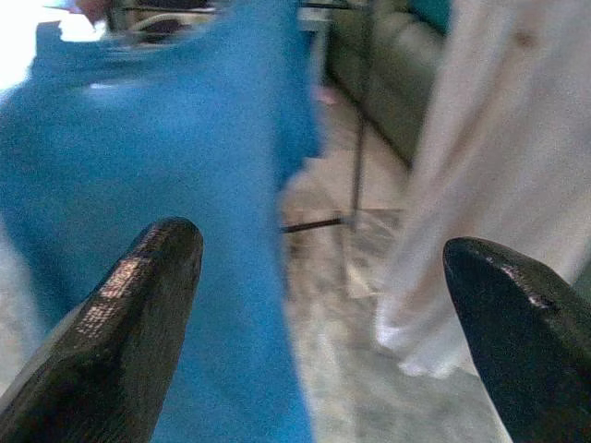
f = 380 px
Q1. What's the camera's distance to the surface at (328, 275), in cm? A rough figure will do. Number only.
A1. 93

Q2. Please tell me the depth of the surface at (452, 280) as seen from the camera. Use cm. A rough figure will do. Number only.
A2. 10

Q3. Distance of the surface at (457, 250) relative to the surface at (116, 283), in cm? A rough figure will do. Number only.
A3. 8

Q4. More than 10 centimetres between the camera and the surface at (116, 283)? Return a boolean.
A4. False

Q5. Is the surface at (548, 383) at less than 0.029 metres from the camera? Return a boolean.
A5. False

